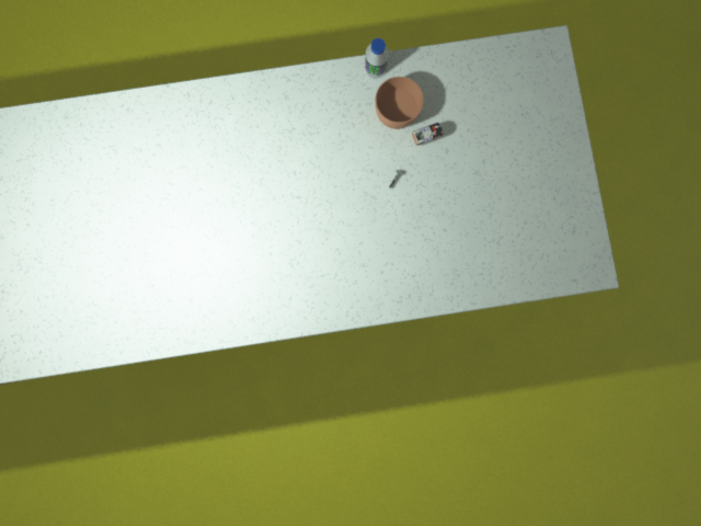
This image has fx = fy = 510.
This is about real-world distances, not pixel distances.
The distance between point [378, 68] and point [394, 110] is 97 millimetres.
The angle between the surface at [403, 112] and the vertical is 90 degrees.
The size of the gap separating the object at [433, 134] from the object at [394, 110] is 17 millimetres.
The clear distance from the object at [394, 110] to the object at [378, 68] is 29 millimetres.
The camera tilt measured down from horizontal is 85 degrees.
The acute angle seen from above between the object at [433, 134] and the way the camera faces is 67 degrees.
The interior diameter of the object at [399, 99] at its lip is 101 millimetres.
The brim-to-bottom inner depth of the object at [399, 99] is 47 millimetres.
